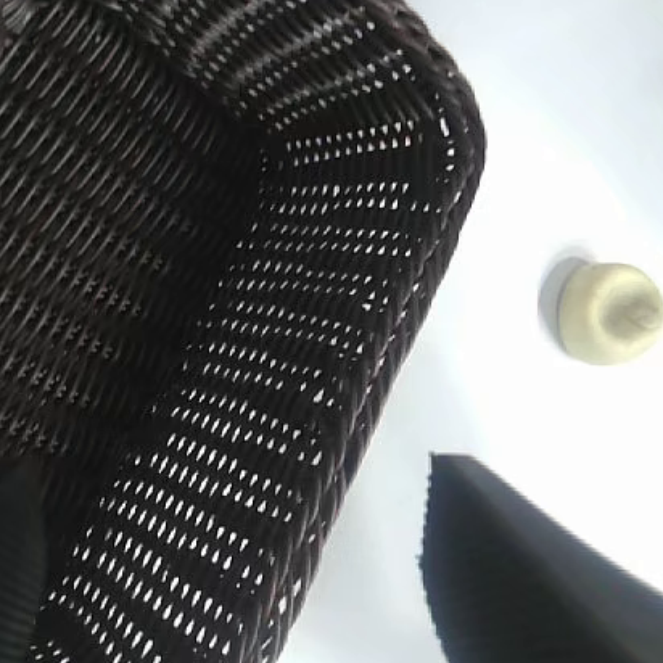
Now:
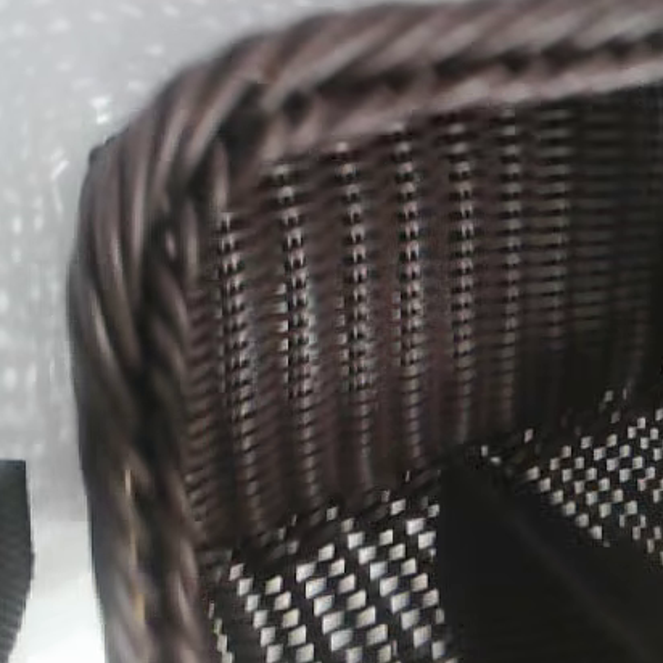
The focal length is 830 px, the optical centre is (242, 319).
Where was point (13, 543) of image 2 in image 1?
on the gripper
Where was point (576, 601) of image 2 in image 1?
on the gripper
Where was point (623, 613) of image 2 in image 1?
on the gripper
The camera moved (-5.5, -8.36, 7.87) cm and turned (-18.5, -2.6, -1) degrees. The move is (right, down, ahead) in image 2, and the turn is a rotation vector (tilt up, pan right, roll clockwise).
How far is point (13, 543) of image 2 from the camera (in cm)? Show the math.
Same point in image 1: it moves with the camera, so can't triangulate
Estimated depth: about 11.0 cm
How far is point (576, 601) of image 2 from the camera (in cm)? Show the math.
Same point in image 1: it moves with the camera, so can't triangulate
Estimated depth: about 8.4 cm
